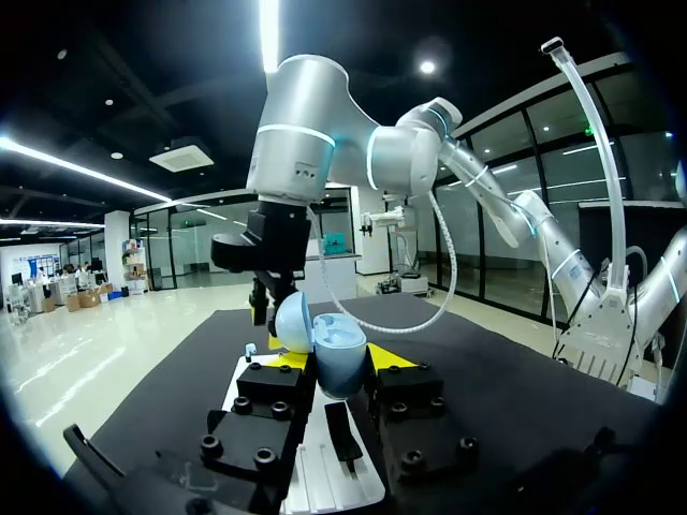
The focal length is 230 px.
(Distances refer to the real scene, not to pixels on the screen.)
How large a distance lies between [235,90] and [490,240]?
353.0cm

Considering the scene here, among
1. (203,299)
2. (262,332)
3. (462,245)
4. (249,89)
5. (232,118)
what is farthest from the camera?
(203,299)

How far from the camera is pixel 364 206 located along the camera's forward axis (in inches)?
179.06

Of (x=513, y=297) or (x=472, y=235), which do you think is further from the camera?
(x=472, y=235)

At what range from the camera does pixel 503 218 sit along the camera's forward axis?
20.93 inches

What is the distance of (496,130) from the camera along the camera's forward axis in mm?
1957

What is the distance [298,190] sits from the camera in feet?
0.733

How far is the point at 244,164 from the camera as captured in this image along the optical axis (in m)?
3.669

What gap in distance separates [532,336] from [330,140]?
212.7cm

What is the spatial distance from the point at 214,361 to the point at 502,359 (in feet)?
1.666

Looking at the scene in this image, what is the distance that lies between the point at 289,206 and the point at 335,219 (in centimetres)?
442.1

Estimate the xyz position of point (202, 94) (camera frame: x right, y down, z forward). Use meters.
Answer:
(-1.607, -1.850, 1.602)

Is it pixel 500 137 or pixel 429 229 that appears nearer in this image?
pixel 500 137

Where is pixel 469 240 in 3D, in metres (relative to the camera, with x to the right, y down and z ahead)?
(1.695, -0.282, 2.796)

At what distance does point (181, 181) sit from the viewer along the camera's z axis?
3634 mm

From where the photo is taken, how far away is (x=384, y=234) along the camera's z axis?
4444 mm

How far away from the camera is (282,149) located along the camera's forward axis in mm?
203

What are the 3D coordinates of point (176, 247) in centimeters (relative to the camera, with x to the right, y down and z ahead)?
(-407.0, -33.4, 428.5)

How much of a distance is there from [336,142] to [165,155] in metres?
3.541

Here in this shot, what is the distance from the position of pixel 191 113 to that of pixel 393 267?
434.5 centimetres

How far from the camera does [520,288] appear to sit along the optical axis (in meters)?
2.014

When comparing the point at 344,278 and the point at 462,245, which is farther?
the point at 462,245

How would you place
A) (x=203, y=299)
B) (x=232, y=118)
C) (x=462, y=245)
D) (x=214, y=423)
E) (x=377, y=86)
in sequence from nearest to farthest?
(x=214, y=423) → (x=377, y=86) → (x=232, y=118) → (x=462, y=245) → (x=203, y=299)
